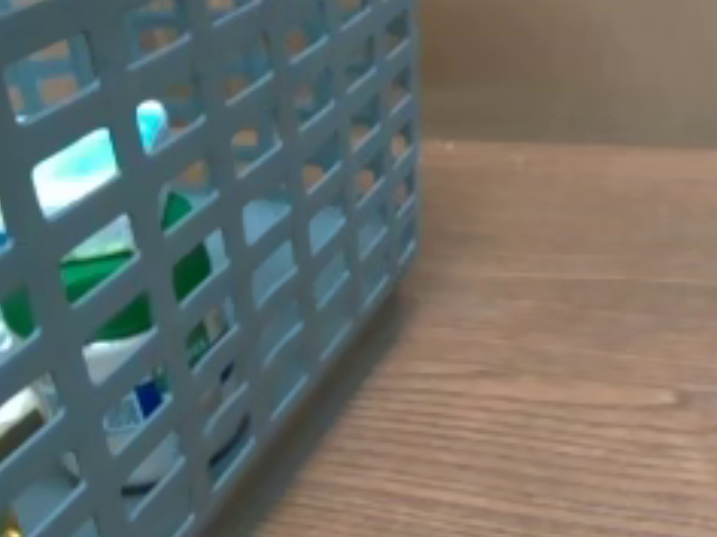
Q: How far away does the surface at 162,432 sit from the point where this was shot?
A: 282 mm
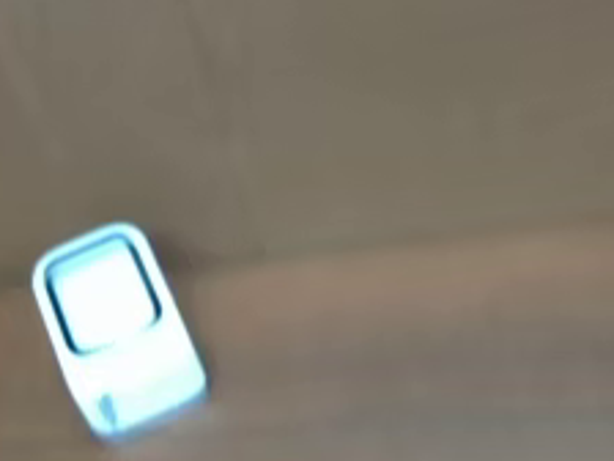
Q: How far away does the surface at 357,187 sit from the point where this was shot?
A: 678 mm
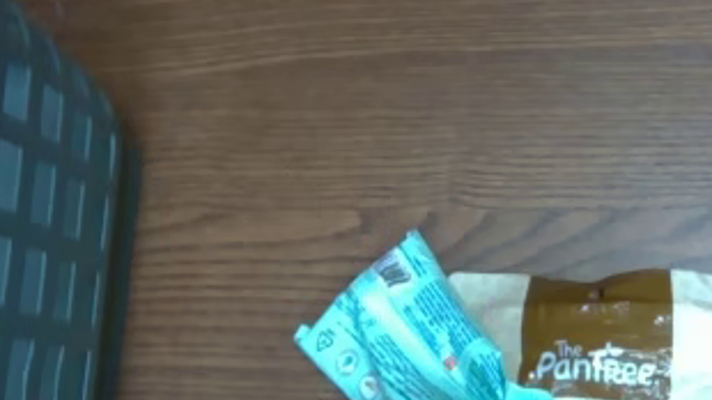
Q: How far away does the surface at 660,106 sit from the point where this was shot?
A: 370 mm
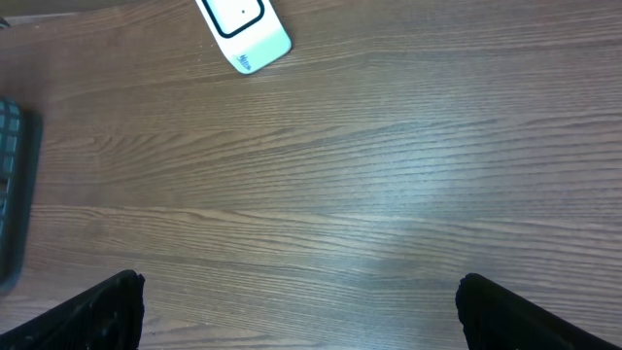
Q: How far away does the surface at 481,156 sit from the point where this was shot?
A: 373 mm
